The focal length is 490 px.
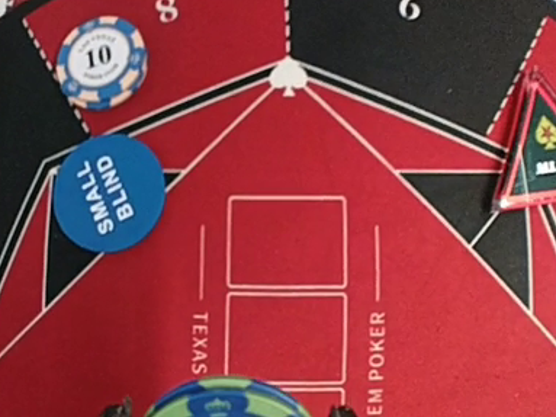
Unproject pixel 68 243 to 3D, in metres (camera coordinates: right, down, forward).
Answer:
(-0.085, 0.015, 0.187)

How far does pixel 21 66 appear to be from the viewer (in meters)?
0.200

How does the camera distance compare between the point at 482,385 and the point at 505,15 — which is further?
the point at 505,15

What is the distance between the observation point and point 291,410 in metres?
0.091

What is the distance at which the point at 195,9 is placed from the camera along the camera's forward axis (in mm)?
203

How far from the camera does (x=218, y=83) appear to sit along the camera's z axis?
0.198 meters

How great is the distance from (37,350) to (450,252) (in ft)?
0.568

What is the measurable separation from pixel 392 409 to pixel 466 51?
153mm

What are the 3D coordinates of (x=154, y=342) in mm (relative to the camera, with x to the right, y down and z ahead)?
(-47, 53, 181)

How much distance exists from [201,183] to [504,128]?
13.1cm

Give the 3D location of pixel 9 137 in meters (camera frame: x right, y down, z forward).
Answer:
(-0.120, -0.031, 0.194)

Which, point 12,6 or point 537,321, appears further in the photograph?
point 12,6

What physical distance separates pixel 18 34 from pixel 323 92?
0.487 ft

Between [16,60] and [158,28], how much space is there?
0.072 m

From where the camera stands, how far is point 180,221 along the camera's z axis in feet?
0.619

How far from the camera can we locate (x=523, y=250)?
187 mm

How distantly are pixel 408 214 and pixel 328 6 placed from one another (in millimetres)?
97

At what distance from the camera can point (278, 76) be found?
198 mm

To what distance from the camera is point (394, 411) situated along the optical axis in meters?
0.178

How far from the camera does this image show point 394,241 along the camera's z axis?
18.8 cm
